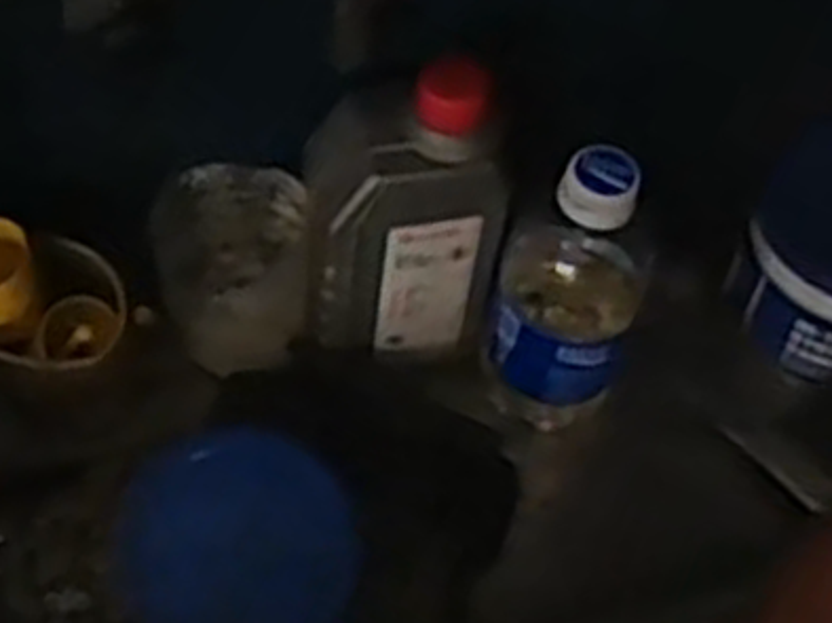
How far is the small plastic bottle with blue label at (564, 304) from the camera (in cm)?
65.0
